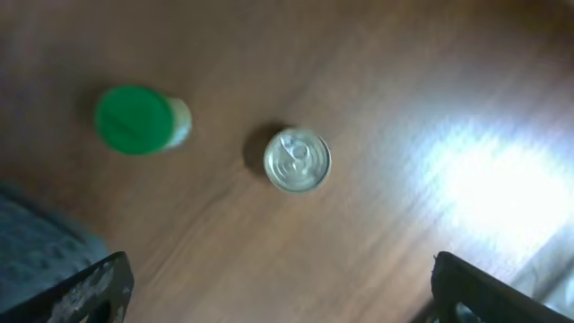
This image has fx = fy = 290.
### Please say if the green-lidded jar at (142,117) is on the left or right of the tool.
left

